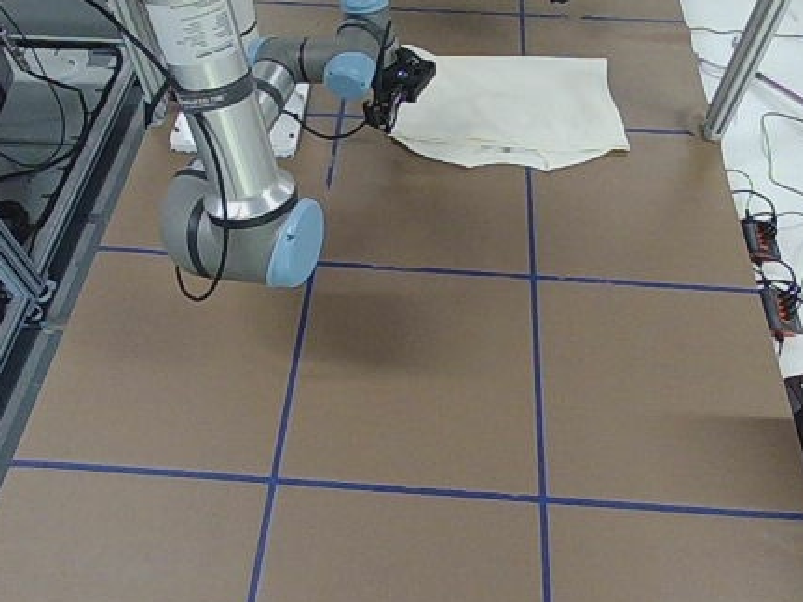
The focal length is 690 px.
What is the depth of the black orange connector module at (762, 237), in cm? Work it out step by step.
Real size ~ 9.3 cm
Edges: (756, 214), (768, 260)
Apparent size = sqrt((768 - 756)**2 + (260 - 214)**2) = 48 px
Distance from the camera = focal length * real size / apparent size = 690 * 9.3 / 48 = 133.7 cm
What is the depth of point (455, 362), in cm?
113.7
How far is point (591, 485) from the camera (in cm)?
102.1
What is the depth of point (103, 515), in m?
0.992
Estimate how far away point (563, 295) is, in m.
1.220
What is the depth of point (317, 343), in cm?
115.7
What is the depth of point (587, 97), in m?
1.492
